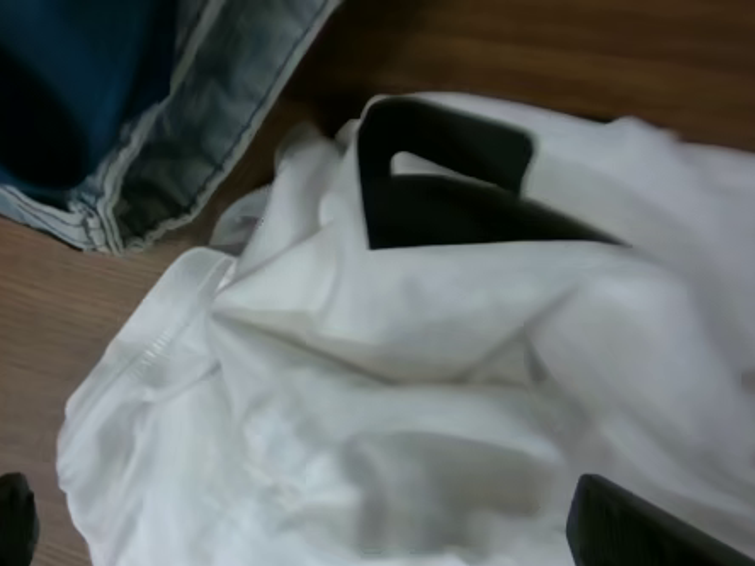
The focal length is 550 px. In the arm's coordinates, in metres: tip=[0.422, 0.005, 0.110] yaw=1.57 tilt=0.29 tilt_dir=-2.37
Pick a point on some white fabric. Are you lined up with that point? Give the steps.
White fabric: pixel (395, 357)
Where the gripper would land: (365, 329)
Offset right in the picture ≈ 0.011 m
Offset up in the picture ≈ -0.011 m
Picture right, in the arm's axes = (cos(yaw), sin(yaw)) = (cos(1.57), sin(1.57)) = (0.001, 1.000)
Picture up, in the arm's axes = (-sin(yaw), cos(yaw)) = (-1.000, 0.001)
Move = offset right * picture right + offset up * picture up = 0.011 * (0.001, 1.000) + (-0.011) * (-1.000, 0.001) = (0.011, 0.011) m
Target = tip + move = (0.422, 0.005) + (0.011, 0.011) = (0.433, 0.016) m
Distance to move = sqrt(0.011^2 + 0.011^2) = 0.016 m
Lined up (within 0.02 m)? 0.016 < 0.02, so yes
